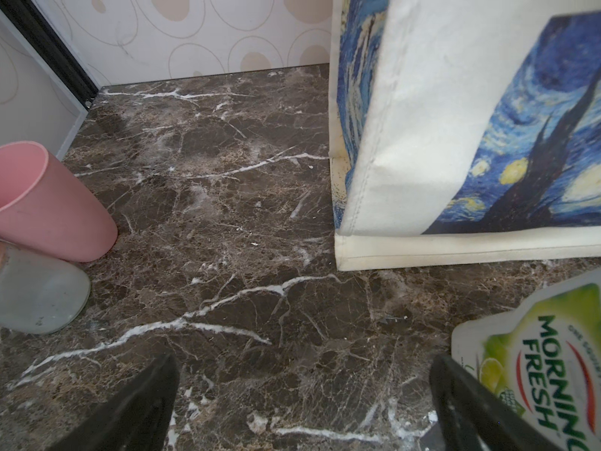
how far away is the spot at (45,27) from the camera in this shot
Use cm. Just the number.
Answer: 40.0
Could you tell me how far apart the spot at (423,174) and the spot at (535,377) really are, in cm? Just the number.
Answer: 11.2
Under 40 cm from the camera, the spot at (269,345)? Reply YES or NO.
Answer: YES
